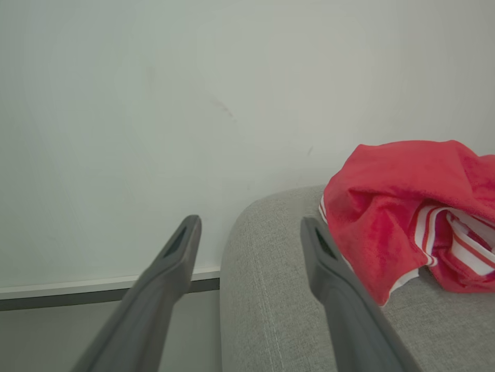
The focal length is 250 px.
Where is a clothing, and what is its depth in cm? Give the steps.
Location: (427, 204)
Endpoints: (434, 142), (451, 290)
Size in pixels = sqrt((451 - 434)^2 + (290 - 142)^2) = 149 px
True size: about 11.8 cm
Distance from the camera = focal length * true size / size in pixels = 250 * 11.8 / 149 = 19.8 cm
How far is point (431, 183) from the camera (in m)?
0.17
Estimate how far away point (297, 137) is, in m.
0.46
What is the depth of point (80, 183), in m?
0.44
